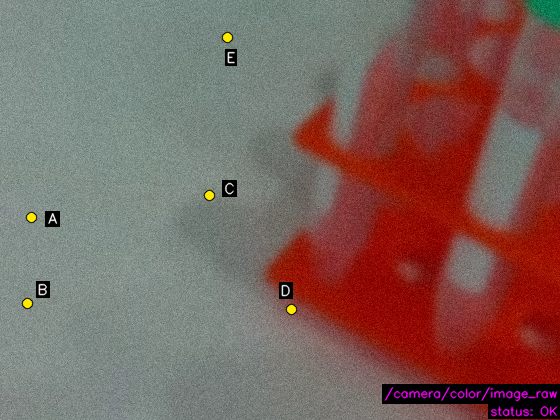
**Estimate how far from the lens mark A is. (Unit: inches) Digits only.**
12.3

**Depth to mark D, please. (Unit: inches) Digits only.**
11.9

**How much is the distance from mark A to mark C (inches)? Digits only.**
1.8

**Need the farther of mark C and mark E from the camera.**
mark E

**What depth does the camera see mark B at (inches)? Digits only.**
11.5

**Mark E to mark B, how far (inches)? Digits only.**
4.9

